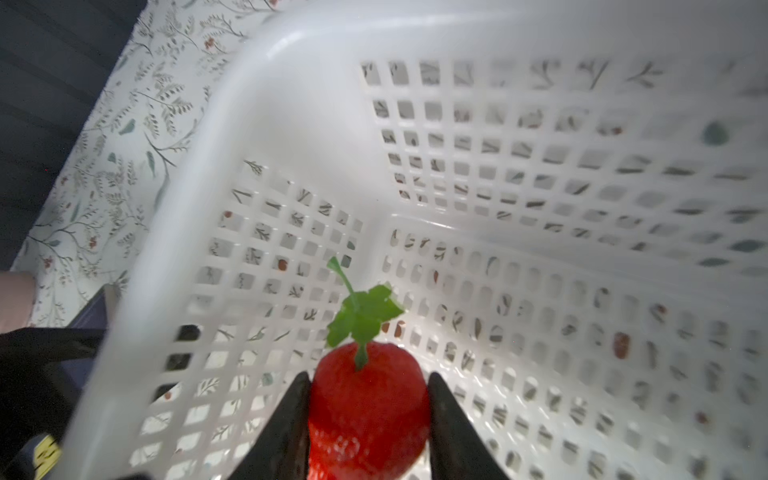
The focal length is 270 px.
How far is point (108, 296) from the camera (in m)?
0.259
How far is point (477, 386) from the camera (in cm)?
13.7
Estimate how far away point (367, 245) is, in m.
0.175
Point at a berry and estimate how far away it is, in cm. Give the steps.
Position in the image: (368, 411)
Endpoints: (309, 410), (430, 410)
Size in pixels = 430 - 309 = 121 px
True size ≈ 3.6 cm
Distance = focal length · true size / size in pixels = 270 · 3.6 / 121 = 8.0 cm
